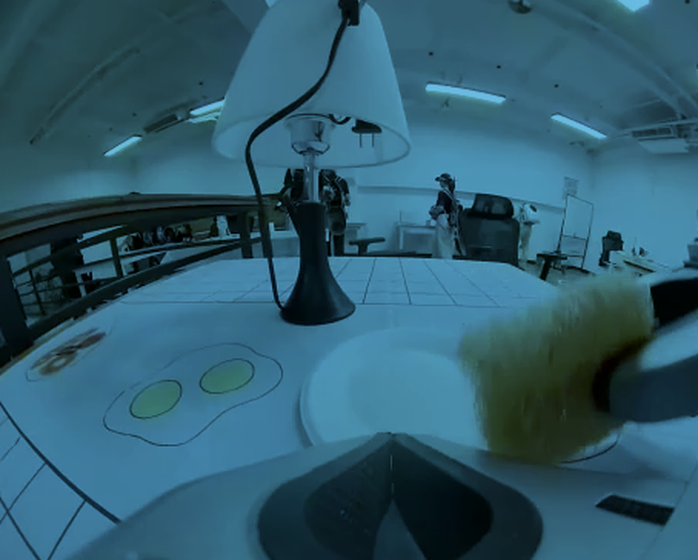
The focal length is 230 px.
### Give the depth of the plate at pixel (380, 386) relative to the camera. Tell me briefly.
Somewhere near 15.5 cm.

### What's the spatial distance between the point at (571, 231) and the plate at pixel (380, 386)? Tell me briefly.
Roughly 633.5 cm in a straight line.

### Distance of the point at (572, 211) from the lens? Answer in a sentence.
The point at (572, 211) sits about 379.8 cm away.

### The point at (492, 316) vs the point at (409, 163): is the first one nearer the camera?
Yep

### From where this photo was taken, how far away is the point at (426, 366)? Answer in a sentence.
I'd say 17.3 cm.

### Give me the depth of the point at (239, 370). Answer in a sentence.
That's 18.6 cm.

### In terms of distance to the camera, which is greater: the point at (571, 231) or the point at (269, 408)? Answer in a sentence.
The point at (571, 231) is deeper.

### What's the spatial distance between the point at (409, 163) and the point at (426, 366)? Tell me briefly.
Around 498.5 cm, point to point.

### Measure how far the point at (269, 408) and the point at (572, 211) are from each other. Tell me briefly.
roughly 641.5 cm

